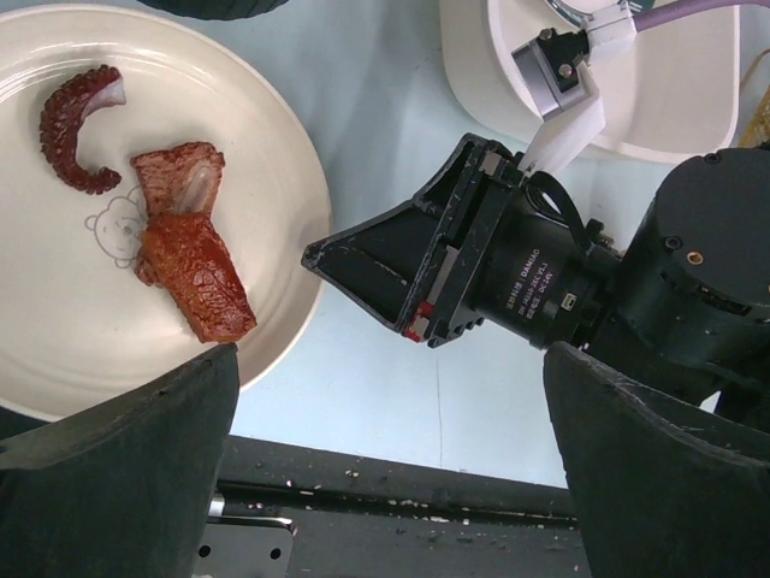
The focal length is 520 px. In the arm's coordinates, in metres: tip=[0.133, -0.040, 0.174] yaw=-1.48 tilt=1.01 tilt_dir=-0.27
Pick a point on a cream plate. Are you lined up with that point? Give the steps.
Cream plate: at (18, 301)
Where the gripper would land if lowered vertically: (251, 335)
Error right in the image ≈ -0.110 m
Error up in the image ≈ 0.018 m
Image right, in the arm's axes = (cos(yaw), sin(yaw)) = (cos(-1.48), sin(-1.48)) = (0.091, -0.996)
Image up, in the arm's axes = (-sin(yaw), cos(yaw)) = (0.996, 0.091)
Move = error right · image right + error up · image up = -0.110 · (0.091, -0.996) + 0.018 · (0.996, 0.091) = (0.008, 0.111) m
New position = tip + move = (0.133, -0.040) + (0.008, 0.111) = (0.141, 0.071) m
Length of the move = √(0.008² + 0.111²) = 0.111 m
Lined up (within 0.02 m)? 0.111 ≥ 0.02, so no
